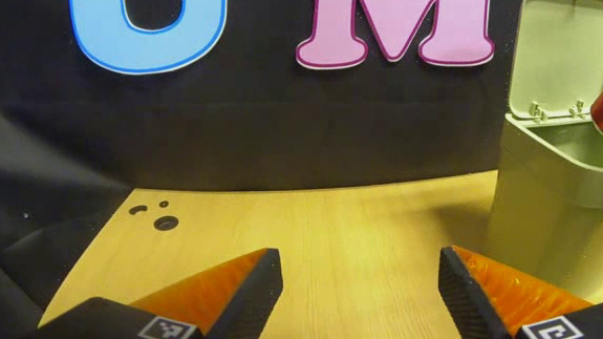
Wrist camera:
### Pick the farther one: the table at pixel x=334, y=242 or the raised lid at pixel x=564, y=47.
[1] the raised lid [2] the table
[2]

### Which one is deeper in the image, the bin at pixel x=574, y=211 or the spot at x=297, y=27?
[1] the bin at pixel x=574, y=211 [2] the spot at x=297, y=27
[2]

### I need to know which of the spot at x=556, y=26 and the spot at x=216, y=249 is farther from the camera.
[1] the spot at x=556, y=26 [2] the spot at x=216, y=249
[2]

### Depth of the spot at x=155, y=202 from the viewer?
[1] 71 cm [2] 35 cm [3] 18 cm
[1]

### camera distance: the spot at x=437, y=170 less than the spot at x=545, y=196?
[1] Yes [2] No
[2]

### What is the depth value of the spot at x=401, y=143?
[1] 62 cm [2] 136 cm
[1]

